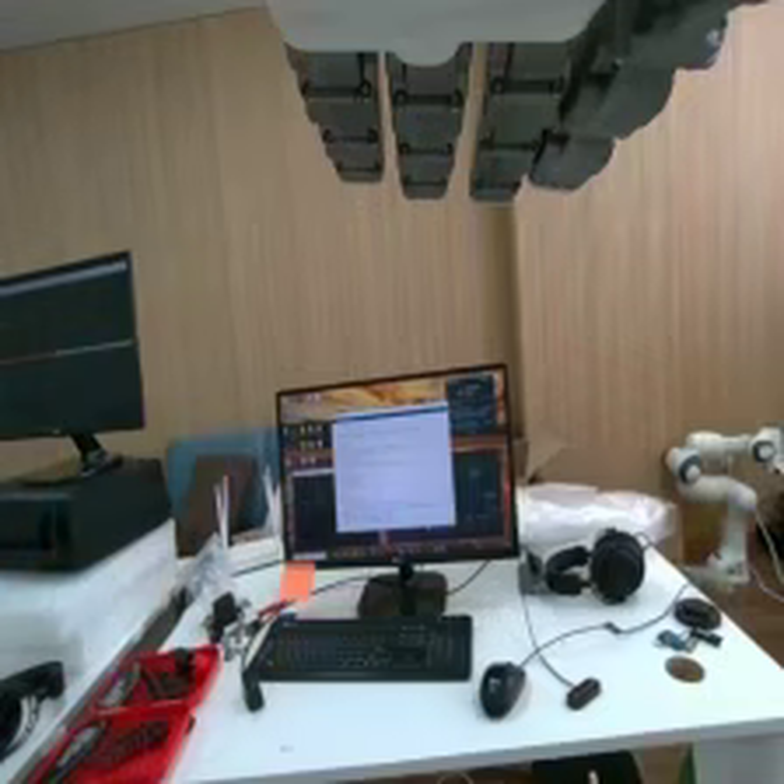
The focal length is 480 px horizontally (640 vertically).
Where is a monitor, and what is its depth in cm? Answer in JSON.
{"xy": [407, 470], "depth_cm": 107.0}
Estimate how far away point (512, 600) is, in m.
1.05
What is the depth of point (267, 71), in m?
2.60
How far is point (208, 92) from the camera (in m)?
2.62
